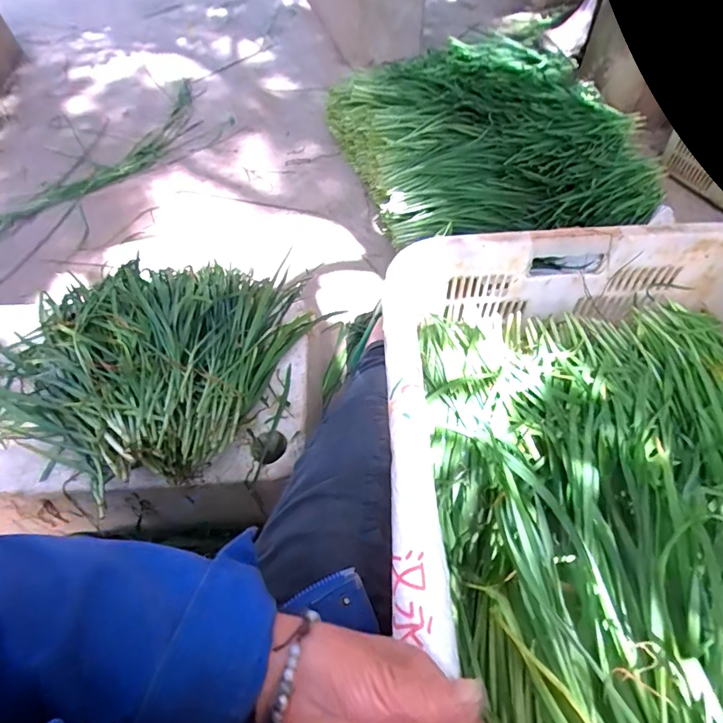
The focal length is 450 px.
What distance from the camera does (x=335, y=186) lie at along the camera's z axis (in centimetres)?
120.6

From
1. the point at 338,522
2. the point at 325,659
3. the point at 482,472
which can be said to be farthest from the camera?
the point at 482,472

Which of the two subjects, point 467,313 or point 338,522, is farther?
point 467,313

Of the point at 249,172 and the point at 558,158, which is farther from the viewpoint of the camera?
the point at 249,172

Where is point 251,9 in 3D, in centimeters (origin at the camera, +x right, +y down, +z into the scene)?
(-53.6, -171.6, 218.4)

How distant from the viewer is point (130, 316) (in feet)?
2.214

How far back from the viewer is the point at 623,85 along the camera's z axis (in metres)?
1.244

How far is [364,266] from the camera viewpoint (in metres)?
1.075

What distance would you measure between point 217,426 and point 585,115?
3.615ft

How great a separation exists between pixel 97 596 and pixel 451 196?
974 millimetres

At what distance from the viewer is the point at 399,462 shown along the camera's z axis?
0.404 metres

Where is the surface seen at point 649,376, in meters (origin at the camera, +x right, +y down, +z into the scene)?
(0.342, 0.017, 0.532)

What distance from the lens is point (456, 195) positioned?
39.67 inches

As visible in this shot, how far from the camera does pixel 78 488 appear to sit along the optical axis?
582mm

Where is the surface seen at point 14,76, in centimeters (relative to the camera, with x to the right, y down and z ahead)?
(-100.9, -82.8, 130.0)

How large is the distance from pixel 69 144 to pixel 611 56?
1512 millimetres

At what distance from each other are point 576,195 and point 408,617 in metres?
0.931

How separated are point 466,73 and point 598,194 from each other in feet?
1.574

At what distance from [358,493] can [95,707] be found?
9.21 inches

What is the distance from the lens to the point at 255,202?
46.47 inches

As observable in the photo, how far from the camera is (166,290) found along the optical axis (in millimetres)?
760

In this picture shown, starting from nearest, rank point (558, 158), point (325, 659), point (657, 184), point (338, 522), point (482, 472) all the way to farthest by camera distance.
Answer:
point (325, 659)
point (338, 522)
point (482, 472)
point (558, 158)
point (657, 184)
